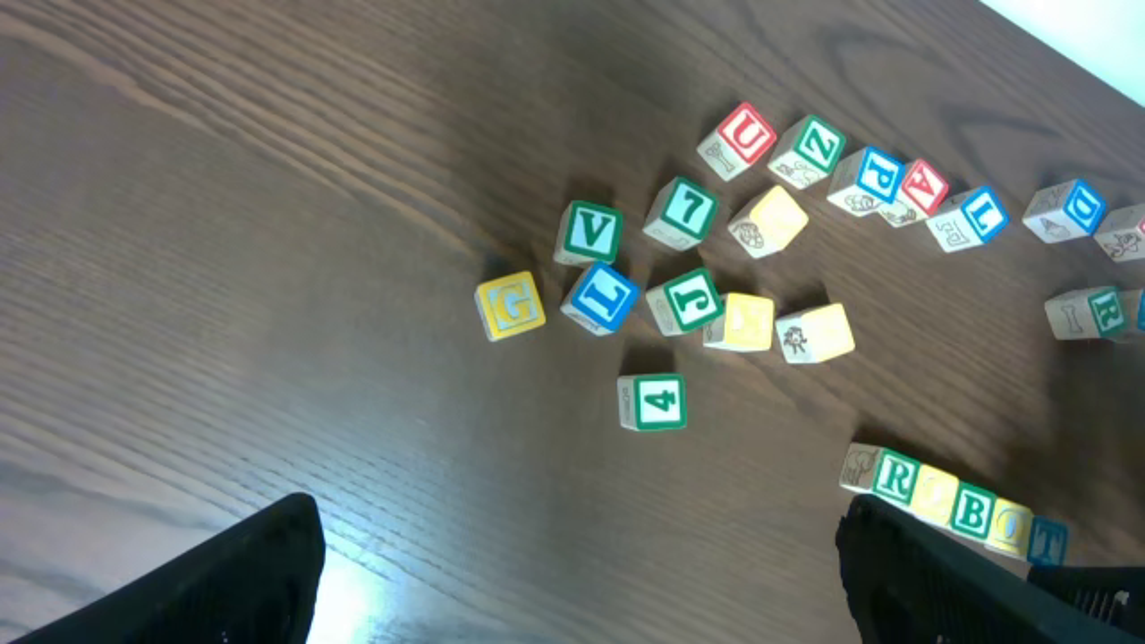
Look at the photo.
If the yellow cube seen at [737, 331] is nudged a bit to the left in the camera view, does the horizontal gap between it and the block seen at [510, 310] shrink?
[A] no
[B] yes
[B]
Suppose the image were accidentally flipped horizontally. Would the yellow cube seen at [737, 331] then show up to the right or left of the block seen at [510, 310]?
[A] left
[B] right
[A]
